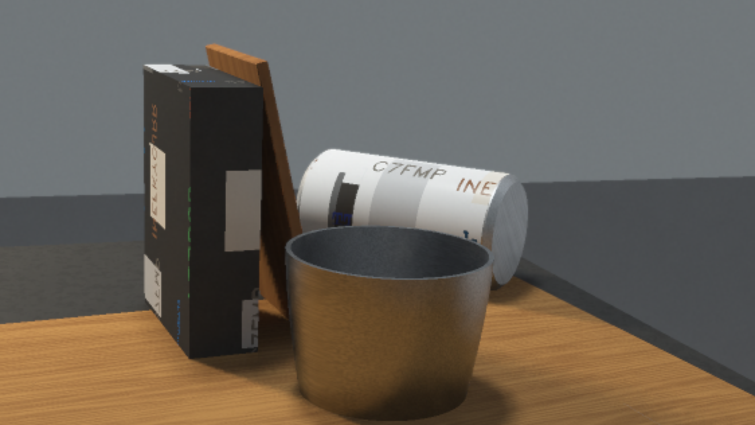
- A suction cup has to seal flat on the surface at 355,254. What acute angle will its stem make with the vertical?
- 86°
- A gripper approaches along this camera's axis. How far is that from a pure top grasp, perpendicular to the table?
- 77°
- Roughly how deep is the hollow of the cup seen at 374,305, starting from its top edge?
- 5.7 centimetres
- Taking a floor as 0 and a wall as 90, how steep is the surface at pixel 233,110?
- 90°
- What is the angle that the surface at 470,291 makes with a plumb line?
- 3°
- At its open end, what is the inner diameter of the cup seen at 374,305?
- 8.3 centimetres
